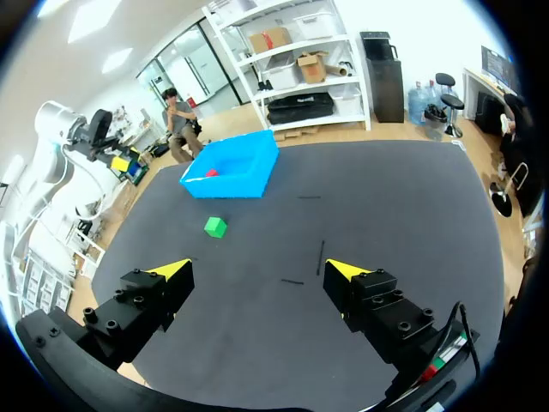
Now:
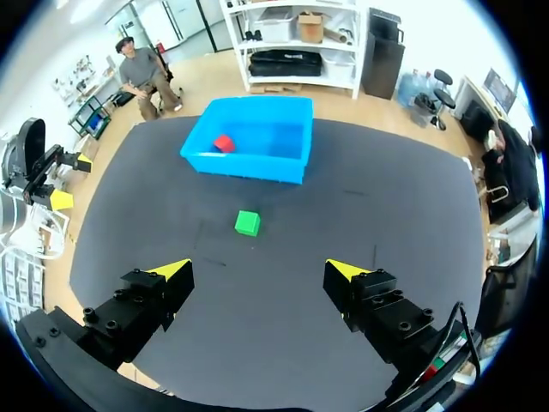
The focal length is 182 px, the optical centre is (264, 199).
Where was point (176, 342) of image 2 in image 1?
hidden
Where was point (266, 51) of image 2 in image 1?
[281, 98]
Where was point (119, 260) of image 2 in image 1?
[133, 261]
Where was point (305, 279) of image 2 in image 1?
[252, 270]
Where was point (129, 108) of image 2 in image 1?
[165, 158]
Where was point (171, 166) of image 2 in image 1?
[181, 195]
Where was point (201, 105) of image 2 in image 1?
hidden
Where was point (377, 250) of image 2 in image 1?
[327, 245]
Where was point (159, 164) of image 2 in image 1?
[174, 195]
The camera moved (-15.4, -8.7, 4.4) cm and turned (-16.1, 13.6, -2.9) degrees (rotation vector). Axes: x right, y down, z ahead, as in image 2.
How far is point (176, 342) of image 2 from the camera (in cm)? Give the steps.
In image 1: hidden, so can't triangulate
Depth ≈ 22.2 cm
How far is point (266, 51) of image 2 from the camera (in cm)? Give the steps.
In image 1: (281, 98)
Lens distortion: too large to triangulate
Depth ≈ 139.8 cm
